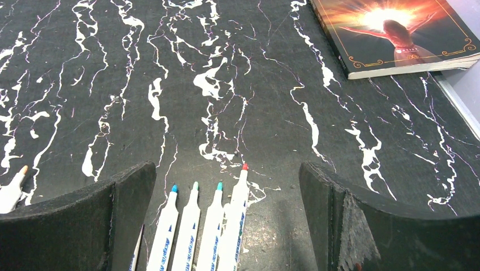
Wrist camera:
Q1. What's the lateral misalignment of the white pen located at x=11, y=191 relative to the jaws (centimeters)? Round it. Digits only. Count right as positive.
A1. -17

Q2. Determine the axial distance between the fingertips and the white pen located at x=11, y=191. Measure in centimeters. Round it. Digits only.
A2. 1

